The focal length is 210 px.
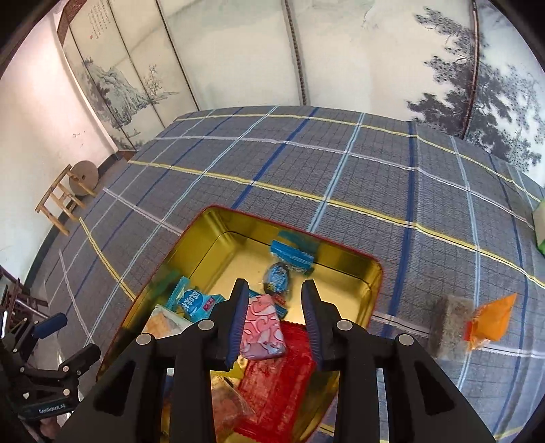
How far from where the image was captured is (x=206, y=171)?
33.4cm

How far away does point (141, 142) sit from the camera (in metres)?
1.284

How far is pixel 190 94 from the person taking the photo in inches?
28.50

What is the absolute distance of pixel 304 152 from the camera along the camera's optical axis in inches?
12.27

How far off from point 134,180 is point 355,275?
47.5 centimetres

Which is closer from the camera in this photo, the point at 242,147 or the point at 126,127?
the point at 242,147

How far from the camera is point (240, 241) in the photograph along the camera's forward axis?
230mm

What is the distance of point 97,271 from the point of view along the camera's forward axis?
25.5 cm

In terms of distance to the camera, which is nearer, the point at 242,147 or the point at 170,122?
the point at 242,147

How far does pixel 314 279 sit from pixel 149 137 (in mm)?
1568

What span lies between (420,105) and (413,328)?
0.547 metres

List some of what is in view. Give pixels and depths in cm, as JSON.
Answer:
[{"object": "pink packet", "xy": [262, 327], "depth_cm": 13.8}, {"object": "tin", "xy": [371, 272], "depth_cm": 15.4}]

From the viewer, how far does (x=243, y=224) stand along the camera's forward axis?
8.07 inches

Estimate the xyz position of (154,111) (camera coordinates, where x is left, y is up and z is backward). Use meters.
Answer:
(0.735, 0.739, -0.995)

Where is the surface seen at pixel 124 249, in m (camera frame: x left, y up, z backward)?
(0.233, -0.029, -0.268)

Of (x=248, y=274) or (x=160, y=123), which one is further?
(x=160, y=123)

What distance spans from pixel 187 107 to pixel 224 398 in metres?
1.055

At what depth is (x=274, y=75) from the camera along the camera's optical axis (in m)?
0.531
